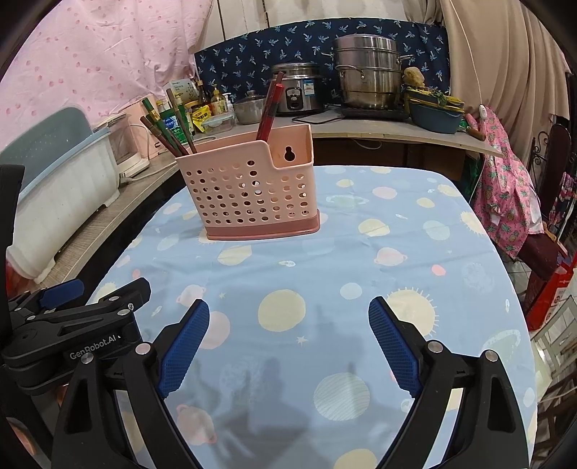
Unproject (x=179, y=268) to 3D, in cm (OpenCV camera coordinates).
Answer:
(-16.7, 4.0, 31.0)

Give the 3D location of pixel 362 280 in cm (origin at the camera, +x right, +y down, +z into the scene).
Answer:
(8.4, 4.4, 24.8)

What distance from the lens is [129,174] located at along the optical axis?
0.533m

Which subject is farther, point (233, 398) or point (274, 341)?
point (274, 341)

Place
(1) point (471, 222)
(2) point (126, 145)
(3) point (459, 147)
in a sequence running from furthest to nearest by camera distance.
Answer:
1. (2) point (126, 145)
2. (3) point (459, 147)
3. (1) point (471, 222)

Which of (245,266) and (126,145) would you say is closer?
(245,266)

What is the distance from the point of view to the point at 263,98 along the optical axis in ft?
2.715

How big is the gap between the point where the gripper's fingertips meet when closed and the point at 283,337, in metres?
0.102

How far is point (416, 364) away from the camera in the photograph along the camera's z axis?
0.059 metres

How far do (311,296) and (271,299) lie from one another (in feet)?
0.147

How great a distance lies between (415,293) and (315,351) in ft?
0.426

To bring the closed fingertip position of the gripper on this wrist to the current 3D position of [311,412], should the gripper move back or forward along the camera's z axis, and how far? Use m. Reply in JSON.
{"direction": "forward", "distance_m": 0.022}

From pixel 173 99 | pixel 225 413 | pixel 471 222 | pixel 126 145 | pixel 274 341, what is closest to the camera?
pixel 225 413

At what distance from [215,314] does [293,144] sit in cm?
24.8

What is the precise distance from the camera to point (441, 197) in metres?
0.354

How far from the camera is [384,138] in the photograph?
616 mm

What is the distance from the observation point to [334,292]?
9.60 inches

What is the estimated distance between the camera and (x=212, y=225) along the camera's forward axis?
0.338 m

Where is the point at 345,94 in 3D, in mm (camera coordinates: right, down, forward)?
(227, -608, 752)

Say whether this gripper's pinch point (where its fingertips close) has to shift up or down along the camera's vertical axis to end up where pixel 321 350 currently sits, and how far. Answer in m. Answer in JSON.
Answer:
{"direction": "down", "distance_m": 0.067}

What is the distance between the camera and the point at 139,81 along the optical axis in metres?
0.633

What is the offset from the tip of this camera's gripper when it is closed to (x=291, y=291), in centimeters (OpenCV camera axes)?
(0.1, 2.0, 12.5)

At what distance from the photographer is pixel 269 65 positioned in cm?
94.9

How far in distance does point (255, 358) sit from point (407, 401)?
0.496 ft

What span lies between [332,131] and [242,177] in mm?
499

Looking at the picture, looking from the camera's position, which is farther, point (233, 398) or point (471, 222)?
point (471, 222)

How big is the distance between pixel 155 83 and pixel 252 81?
1.824ft
